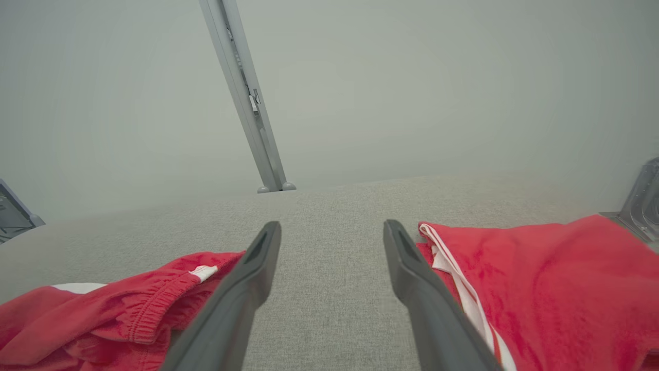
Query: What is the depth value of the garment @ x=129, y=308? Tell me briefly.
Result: The camera depth at the garment @ x=129, y=308 is 17.7 cm.
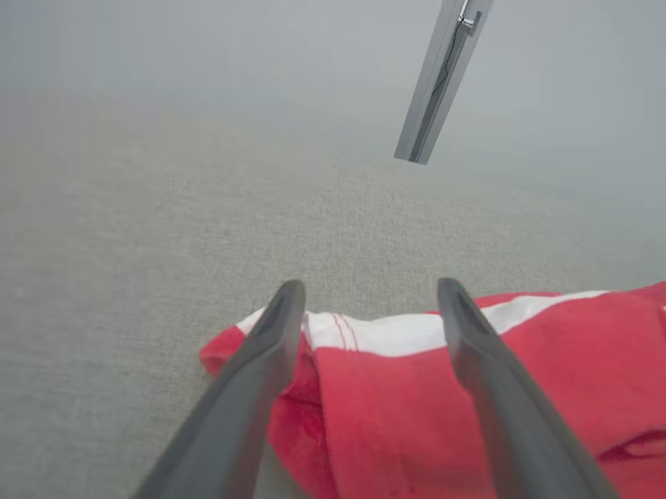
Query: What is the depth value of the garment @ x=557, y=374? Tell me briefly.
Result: The camera depth at the garment @ x=557, y=374 is 11.5 cm.
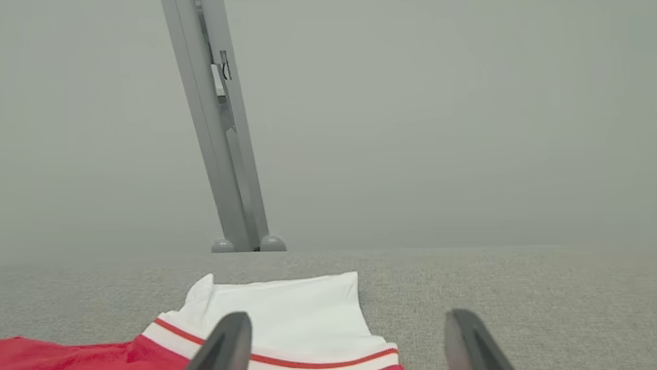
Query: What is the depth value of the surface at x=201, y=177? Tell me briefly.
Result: The camera depth at the surface at x=201, y=177 is 71.2 cm.
